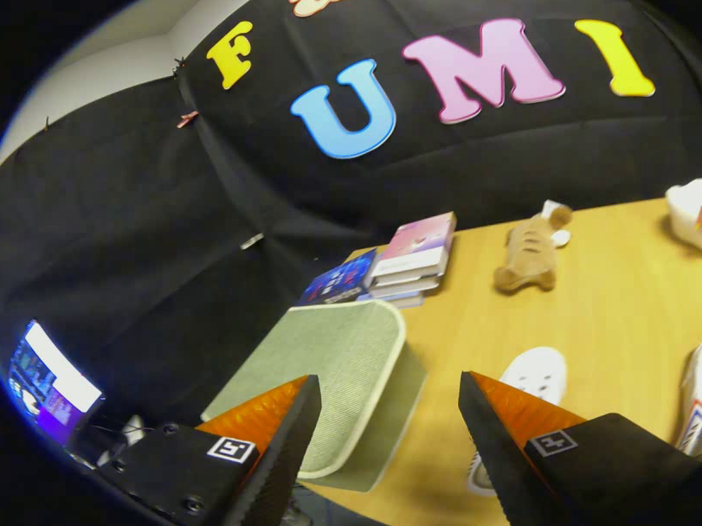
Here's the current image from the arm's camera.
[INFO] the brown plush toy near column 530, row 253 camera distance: 46 centimeters
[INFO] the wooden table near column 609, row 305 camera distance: 30 centimeters
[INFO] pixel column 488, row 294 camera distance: 51 centimeters
